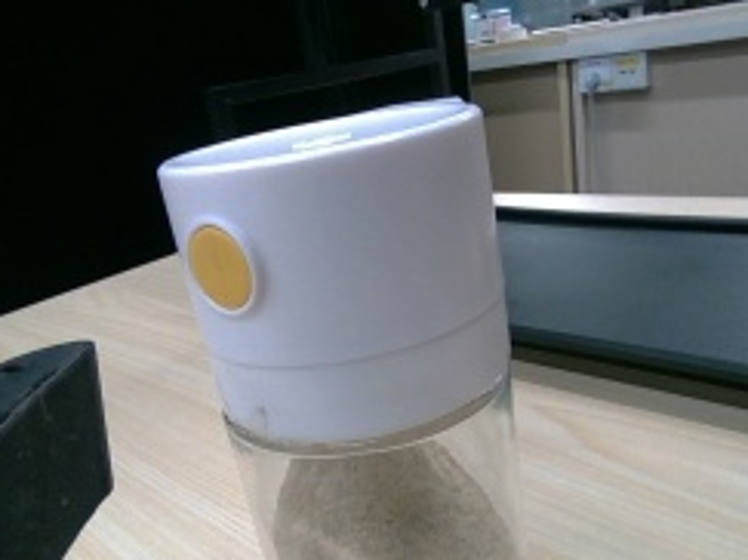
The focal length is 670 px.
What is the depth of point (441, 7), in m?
0.466
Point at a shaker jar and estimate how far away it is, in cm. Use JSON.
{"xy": [330, 213], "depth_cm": 10.1}
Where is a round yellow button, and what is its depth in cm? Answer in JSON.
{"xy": [220, 263], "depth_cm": 10.8}
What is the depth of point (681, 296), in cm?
33.8
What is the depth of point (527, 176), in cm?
169.2
